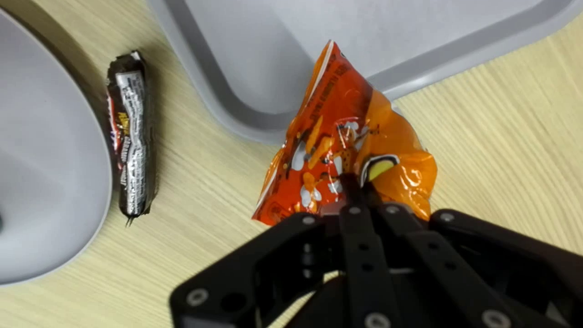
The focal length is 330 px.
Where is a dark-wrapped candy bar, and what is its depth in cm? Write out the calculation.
Pixel: (132, 137)
Edges: (127, 53), (138, 217)
Apparent span = sqrt((138 - 127)**2 + (217 - 53)**2) = 164 px
Actual span ~ 12.5 cm
Distance = focal length * actual span / apparent span = 330 * 12.5 / 164 = 25.2 cm
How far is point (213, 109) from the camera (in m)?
0.246
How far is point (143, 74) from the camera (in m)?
0.226
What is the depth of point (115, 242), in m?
0.311
